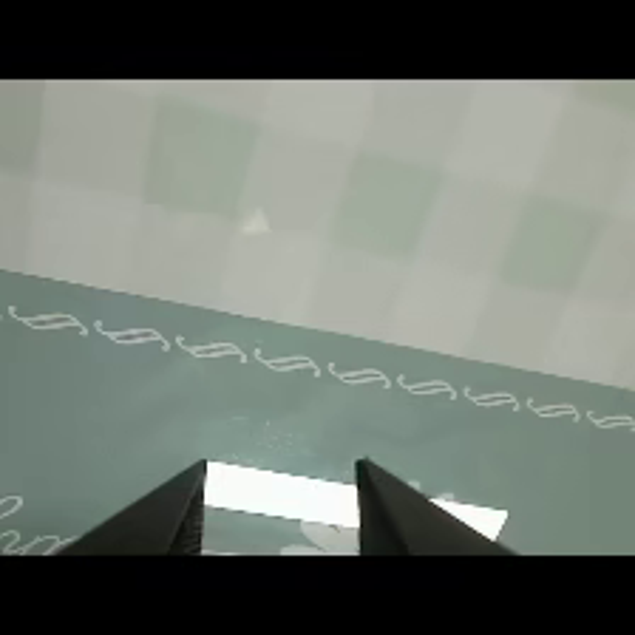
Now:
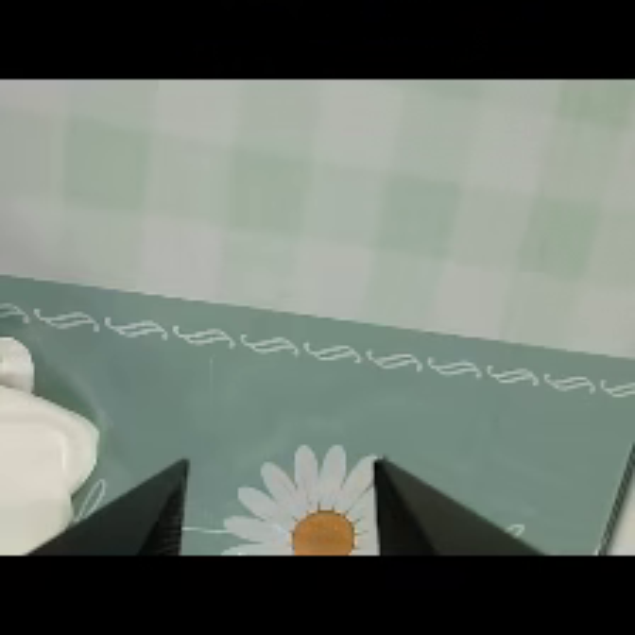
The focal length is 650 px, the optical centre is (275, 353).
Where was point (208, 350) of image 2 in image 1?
[290, 377]
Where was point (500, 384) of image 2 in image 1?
[599, 428]
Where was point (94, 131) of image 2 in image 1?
[190, 119]
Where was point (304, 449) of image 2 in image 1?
hidden
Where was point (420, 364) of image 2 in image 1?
[518, 404]
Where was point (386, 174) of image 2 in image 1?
[526, 196]
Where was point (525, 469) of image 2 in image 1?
[603, 512]
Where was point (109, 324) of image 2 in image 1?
[181, 344]
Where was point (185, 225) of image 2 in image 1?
[284, 238]
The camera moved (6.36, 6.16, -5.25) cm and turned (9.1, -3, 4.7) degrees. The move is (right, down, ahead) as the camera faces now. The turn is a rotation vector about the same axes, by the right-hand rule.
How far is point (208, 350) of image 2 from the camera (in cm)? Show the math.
In image 1: (290, 377)
Lens distortion: small
With the camera's turn undone = (290, 377) rotated by (-9.1, 3, -4.7) degrees = (331, 479)
Disparity in y = 479 - 350 = 129 px
Pixels from centre = 479 - 353 = 126 px
Depth = (focal length * move down - pixels from centre * move ahead) / disparity = (650 * 6.16 - 126 * (-5.25)) / 129 = (4004 - (-661.5)) / 129 = 4665.5 / 129 = 36.2 cm
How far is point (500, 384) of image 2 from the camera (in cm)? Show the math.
In image 1: (599, 428)
Lens distortion: small
With the camera's turn undone = (599, 428) rotated by (-9.1, 3, -4.7) degrees = (663, 509)
Disparity in x = 663 - 500 = 163 px
Pixels from centre = 663 - 275 = 388 px
Depth = (focal length * move right - pixels from centre * move ahead) / disparity = (650 * 6.36 - 388 * (-5.25)) / 163 = (4134 - (-2037)) / 163 = 6171 / 163 = 37.9 cm
